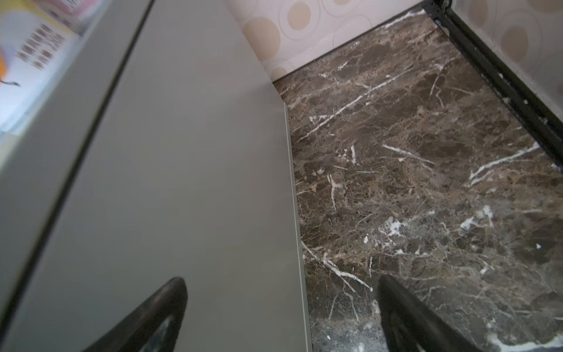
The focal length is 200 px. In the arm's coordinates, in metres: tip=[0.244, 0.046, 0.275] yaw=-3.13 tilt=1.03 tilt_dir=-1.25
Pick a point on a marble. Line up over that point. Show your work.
Marble: pixel (429, 186)
Spot straight below the gripper: (358, 285)
Gap right in the image ~ 0.132 m
Gap up in the image ~ 0.129 m
Image right, in the arm's axes = (cos(yaw), sin(yaw)) = (cos(-3.13), sin(-3.13)) = (-1.000, -0.012)
Image up, in the arm's axes = (-sin(yaw), cos(yaw)) = (0.012, -1.000)
Move = gap right * image right + gap up * image up = 0.132 * (-1.000, -0.012) + 0.129 * (0.012, -1.000) = (-0.130, -0.131) m
New position = tip + move = (0.244, 0.046) + (-0.130, -0.131) = (0.114, -0.085) m
Length of the move = sqrt((-0.130)**2 + (-0.131)**2) = 0.185 m
Lined up already (within 0.02 m)? 0.185 >= 0.02, so no
